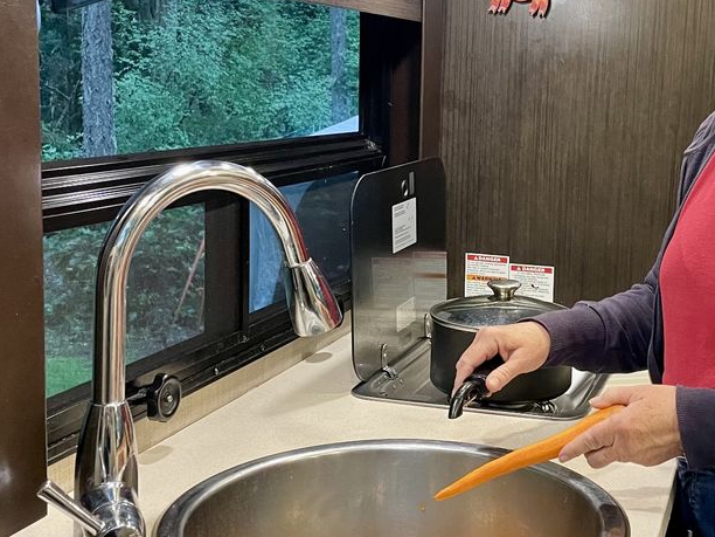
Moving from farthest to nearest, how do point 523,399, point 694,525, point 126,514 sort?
point 523,399
point 694,525
point 126,514

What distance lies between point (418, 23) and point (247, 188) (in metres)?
1.11

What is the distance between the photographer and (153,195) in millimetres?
1085

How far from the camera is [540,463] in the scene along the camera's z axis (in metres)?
1.38

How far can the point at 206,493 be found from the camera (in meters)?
1.33

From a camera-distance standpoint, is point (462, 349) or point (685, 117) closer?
point (462, 349)

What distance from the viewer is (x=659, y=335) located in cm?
136

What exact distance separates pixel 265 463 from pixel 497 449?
0.32 m

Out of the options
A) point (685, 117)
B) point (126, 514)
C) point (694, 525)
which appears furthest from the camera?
point (685, 117)

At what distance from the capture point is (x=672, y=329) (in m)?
1.26

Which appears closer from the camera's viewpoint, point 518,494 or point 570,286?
point 518,494

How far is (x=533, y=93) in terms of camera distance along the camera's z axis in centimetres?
212

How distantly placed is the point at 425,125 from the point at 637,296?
859mm

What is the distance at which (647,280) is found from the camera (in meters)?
1.48

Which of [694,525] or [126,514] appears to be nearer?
[126,514]

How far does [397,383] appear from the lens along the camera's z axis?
1812 mm

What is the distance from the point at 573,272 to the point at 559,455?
3.36 ft

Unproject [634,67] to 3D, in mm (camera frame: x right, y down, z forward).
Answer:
(561, -408, 2035)

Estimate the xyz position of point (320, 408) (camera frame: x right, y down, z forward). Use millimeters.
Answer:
(-56, 223, 1673)

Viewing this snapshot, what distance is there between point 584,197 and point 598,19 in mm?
365

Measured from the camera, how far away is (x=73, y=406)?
1.36 meters

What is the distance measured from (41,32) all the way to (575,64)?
1096 mm

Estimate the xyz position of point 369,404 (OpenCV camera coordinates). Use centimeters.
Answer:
(2, 22, 170)
